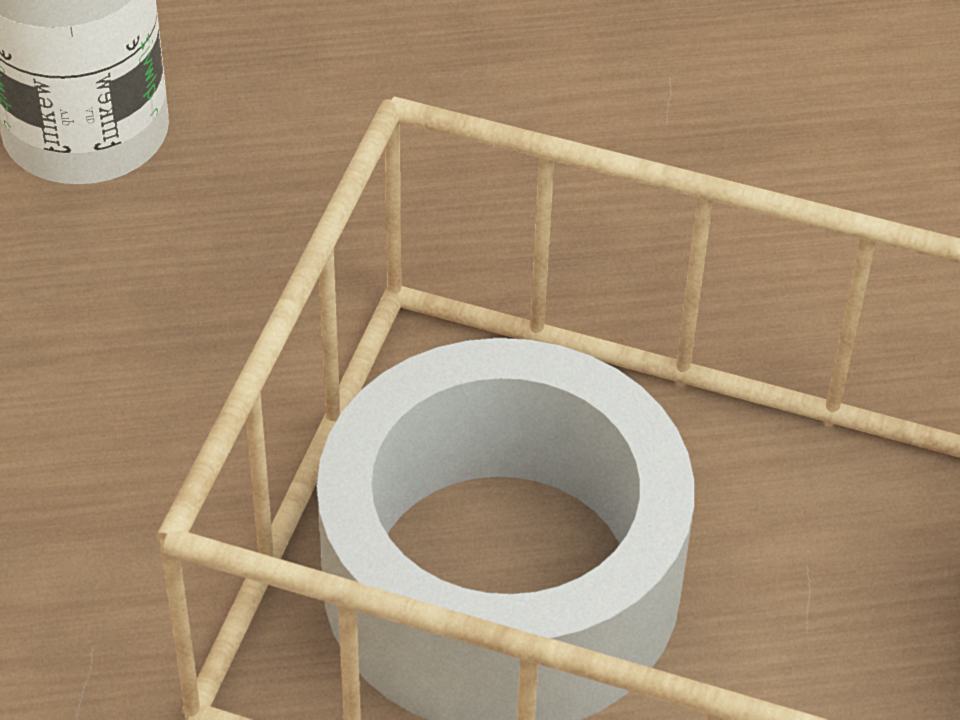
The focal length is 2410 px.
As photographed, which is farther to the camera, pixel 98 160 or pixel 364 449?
pixel 98 160

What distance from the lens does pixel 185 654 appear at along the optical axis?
0.652 metres

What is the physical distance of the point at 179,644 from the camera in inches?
25.50

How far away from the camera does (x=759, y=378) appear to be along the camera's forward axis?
0.768m

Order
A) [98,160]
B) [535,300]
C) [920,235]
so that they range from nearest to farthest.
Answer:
[920,235], [535,300], [98,160]

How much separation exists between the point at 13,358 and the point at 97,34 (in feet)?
0.350

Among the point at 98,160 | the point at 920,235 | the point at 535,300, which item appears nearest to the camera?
the point at 920,235

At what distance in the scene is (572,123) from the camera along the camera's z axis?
840 millimetres

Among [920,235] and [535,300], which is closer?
[920,235]

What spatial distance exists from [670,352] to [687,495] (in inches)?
4.11

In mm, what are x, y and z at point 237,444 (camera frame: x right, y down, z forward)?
(-75, 26, 747)

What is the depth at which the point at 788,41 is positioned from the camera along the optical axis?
868 millimetres

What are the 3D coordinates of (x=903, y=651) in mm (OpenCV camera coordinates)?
(124, 85, 703)

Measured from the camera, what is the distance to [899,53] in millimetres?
865

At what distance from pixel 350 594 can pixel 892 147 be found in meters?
0.320

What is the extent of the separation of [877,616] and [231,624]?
19.0 cm

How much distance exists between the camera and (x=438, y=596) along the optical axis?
65.5cm

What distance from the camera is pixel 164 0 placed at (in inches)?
34.49

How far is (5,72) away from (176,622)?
0.761 ft

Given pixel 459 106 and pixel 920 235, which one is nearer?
pixel 920 235

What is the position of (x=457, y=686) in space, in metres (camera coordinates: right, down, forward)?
(-0.006, 0.090, 0.666)

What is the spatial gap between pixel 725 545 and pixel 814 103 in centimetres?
19.6

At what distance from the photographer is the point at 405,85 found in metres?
0.850
